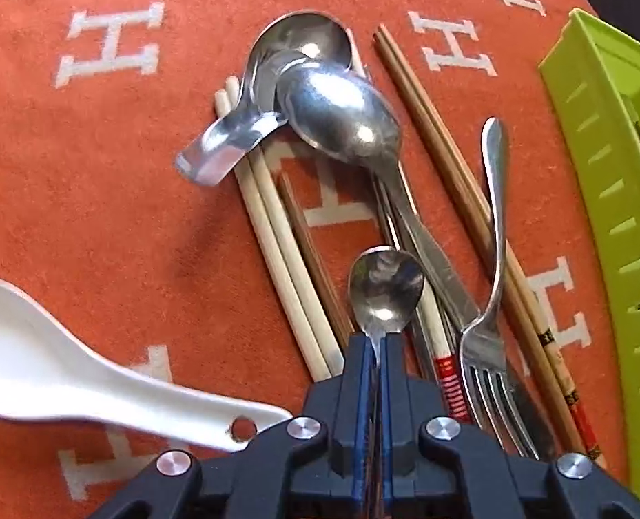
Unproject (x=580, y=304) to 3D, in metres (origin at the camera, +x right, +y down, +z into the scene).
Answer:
(0.122, 0.024, 0.174)

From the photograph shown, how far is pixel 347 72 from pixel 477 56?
95 millimetres

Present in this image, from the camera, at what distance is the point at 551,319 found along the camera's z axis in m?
0.167

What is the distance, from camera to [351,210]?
158 millimetres

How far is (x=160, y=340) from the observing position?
0.421 ft

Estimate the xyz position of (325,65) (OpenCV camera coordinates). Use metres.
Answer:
(0.001, -0.080, 0.162)

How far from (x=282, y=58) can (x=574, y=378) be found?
190 millimetres

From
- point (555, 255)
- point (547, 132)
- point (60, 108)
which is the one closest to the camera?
point (60, 108)

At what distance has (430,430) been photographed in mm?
79

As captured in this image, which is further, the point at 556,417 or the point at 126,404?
the point at 556,417

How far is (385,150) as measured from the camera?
15.2 centimetres

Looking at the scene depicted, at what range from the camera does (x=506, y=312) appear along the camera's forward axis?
16.2 cm

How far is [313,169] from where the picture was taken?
159mm

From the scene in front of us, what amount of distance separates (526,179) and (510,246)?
0.040m

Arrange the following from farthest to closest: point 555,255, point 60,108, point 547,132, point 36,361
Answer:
point 547,132 → point 555,255 → point 60,108 → point 36,361

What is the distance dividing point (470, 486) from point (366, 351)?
0.055 metres

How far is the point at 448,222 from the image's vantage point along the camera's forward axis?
0.549 ft

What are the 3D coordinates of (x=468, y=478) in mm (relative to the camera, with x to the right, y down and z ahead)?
(25, 40, 66)

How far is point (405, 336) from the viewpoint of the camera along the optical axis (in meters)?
0.150

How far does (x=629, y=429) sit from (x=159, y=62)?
27.8 cm

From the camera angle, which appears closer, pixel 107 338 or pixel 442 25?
pixel 107 338

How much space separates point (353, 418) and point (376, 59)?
162 millimetres

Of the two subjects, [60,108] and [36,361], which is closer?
[36,361]
